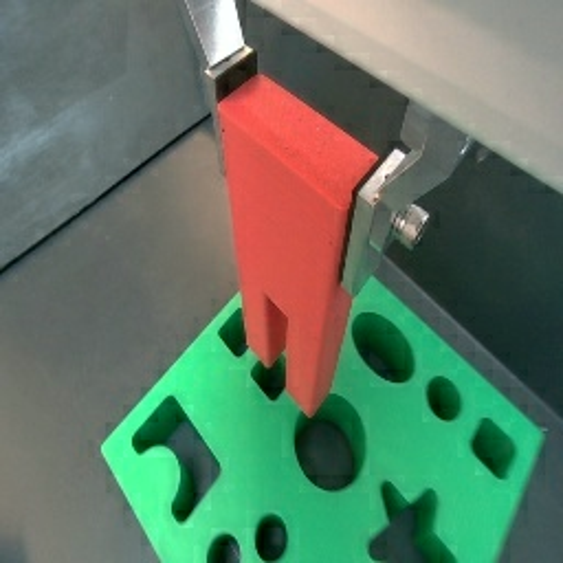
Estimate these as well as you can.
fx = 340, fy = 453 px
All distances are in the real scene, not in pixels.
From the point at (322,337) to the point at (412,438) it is 14.1cm.
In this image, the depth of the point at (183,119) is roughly 47.9cm.
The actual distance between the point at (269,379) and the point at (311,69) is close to 25.6cm.
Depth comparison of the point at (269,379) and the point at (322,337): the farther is the point at (269,379).
